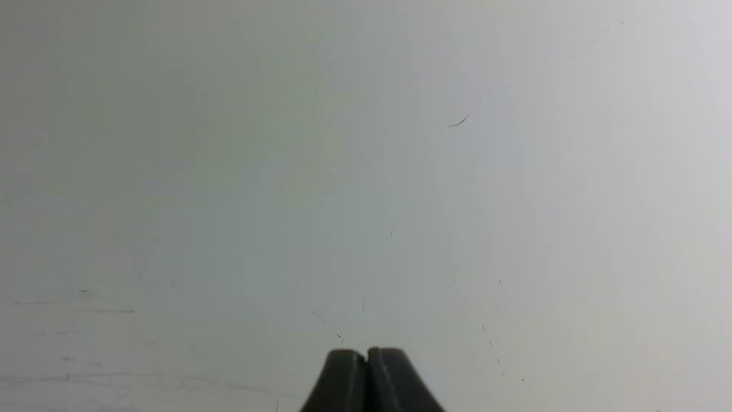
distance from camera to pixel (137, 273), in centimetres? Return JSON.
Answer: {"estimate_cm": 52.1}
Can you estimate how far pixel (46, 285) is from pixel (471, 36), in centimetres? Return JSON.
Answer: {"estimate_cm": 38.3}
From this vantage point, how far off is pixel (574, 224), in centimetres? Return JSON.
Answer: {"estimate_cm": 49.7}
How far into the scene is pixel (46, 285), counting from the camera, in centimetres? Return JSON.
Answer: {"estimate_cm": 52.7}
